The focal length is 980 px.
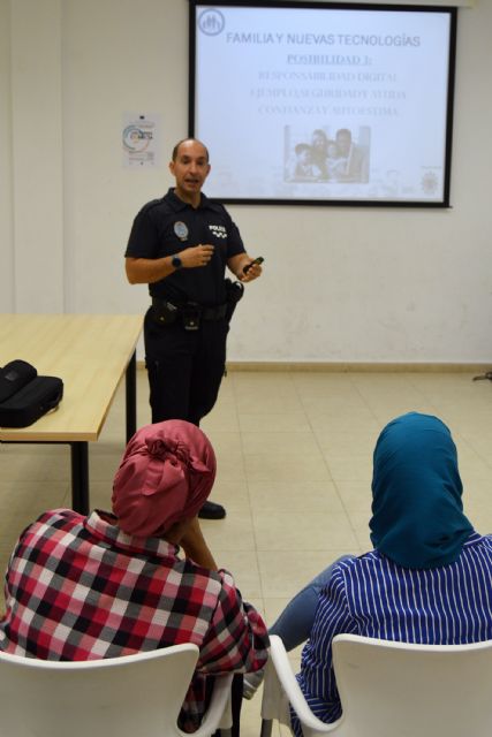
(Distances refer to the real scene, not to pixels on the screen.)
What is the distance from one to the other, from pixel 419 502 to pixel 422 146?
542cm

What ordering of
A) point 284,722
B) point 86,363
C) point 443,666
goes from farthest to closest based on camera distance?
point 86,363 > point 284,722 > point 443,666

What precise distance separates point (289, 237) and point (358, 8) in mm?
1619

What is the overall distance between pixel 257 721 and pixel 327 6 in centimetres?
525

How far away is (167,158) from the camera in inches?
266

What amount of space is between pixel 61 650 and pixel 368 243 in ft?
18.2

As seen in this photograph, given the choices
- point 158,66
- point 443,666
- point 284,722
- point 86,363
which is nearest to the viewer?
point 443,666

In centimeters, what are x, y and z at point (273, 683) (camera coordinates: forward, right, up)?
(199, 6, -64)

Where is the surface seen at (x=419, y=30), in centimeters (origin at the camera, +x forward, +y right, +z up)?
(668, 119, 232)

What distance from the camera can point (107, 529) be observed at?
1.87 meters

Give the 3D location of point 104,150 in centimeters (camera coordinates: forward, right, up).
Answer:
(676, -98, 151)

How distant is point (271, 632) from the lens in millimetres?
2143

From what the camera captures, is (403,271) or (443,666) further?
(403,271)

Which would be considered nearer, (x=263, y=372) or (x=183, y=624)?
(x=183, y=624)

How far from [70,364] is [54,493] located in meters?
0.95

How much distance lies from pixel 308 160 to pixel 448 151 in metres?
0.99

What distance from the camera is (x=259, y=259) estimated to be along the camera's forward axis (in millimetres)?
3939

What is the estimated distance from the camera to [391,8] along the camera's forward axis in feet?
21.8

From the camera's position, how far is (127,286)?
694cm

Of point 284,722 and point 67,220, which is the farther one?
point 67,220

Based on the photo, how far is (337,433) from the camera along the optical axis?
555cm

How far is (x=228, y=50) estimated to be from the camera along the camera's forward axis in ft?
21.8

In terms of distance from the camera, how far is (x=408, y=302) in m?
7.11
